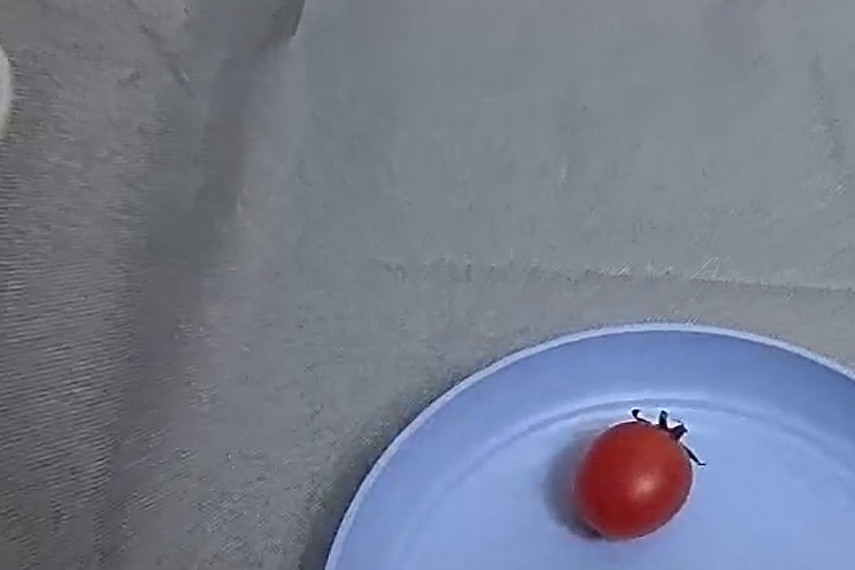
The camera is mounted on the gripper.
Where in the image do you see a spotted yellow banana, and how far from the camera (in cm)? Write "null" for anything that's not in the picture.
null
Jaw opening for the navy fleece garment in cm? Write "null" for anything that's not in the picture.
null
